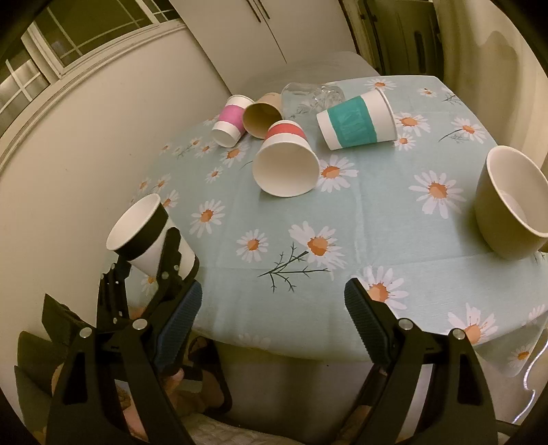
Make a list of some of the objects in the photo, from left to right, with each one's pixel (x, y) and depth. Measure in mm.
- white cup with pink band: [229, 128]; 335 mm
- brown paper cup: [259, 116]; 320 mm
- white cup with red band: [285, 165]; 218 mm
- white cup with teal band: [368, 118]; 197 mm

